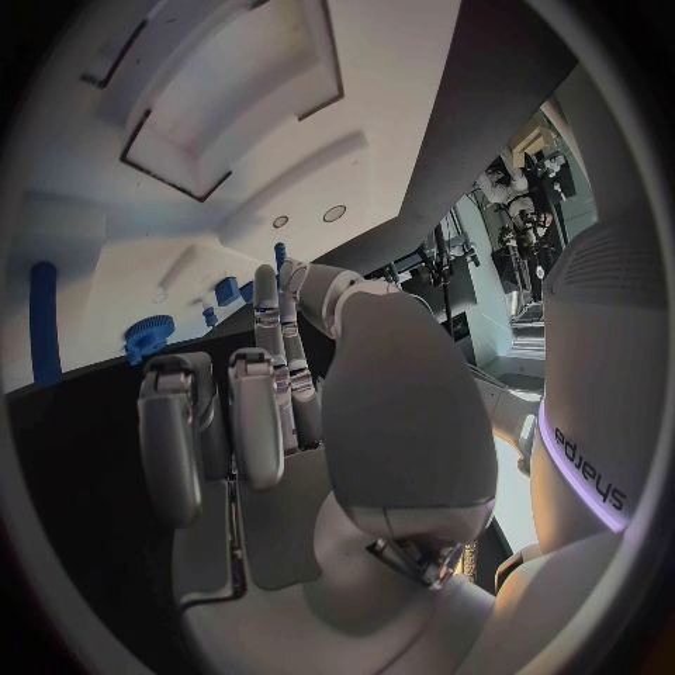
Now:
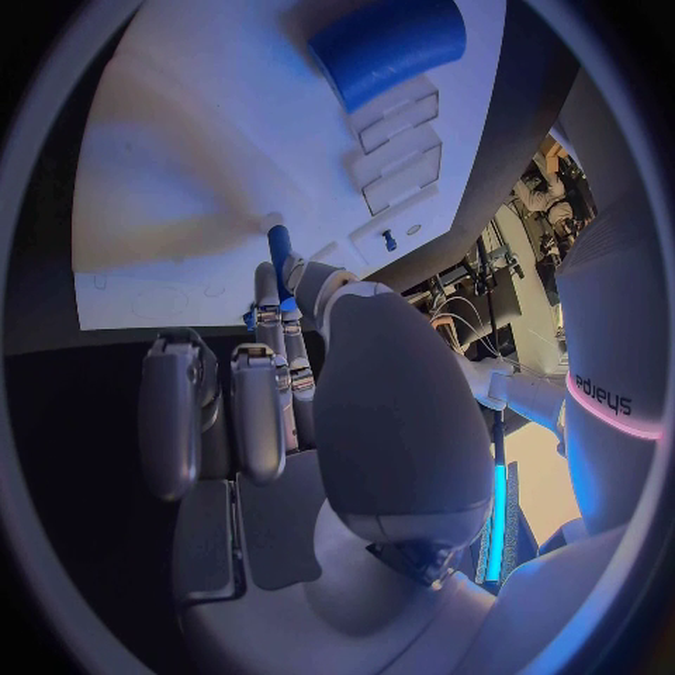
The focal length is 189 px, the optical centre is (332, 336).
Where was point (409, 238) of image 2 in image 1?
[334, 224]
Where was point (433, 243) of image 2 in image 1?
[378, 231]
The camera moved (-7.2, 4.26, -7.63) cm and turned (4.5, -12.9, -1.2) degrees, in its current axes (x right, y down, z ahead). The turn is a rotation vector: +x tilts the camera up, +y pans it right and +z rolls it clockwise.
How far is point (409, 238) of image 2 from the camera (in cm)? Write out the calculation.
Match in image 1: (334, 224)
Lens distortion: too large to triangulate
Estimated depth ≈ 25.5 cm
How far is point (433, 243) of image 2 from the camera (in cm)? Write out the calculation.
Match in image 1: (378, 231)
Lens distortion: too large to triangulate
Estimated depth ≈ 34.4 cm
